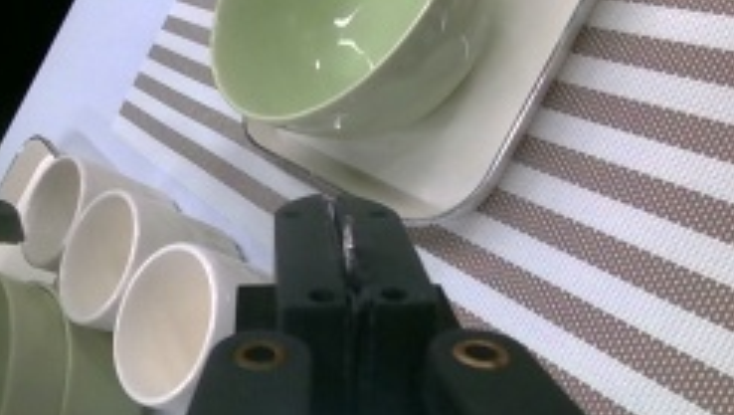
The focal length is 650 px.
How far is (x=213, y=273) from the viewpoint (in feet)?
0.75

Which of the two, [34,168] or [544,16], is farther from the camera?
[34,168]

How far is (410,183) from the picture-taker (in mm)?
273

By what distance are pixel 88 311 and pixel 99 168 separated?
8.5cm

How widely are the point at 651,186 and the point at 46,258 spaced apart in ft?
0.90

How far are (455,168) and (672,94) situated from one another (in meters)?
0.08

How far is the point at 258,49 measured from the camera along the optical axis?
0.29 metres

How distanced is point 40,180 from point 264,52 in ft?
0.51

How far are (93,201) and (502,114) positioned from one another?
0.19 metres

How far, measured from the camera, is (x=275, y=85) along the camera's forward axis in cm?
28.3

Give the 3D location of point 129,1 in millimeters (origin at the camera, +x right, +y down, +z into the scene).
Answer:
(-185, -161, 486)

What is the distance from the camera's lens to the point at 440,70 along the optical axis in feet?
0.78

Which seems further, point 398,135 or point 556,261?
point 398,135

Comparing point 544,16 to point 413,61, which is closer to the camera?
point 413,61

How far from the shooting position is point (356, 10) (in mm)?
302

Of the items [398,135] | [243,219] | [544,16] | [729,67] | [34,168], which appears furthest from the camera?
[34,168]

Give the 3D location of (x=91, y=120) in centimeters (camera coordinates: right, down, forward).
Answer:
(-20.8, -6.5, 46.4)

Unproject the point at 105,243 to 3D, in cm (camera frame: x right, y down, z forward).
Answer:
(-12.7, 1.7, 30.0)

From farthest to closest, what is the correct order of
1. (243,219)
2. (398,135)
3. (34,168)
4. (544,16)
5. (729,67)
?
(34,168) > (243,219) > (398,135) > (544,16) > (729,67)

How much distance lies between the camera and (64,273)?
29.2 centimetres

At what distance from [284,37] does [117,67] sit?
0.23 m

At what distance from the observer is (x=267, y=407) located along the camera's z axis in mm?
65

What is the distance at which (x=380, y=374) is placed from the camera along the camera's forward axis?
8.5 cm
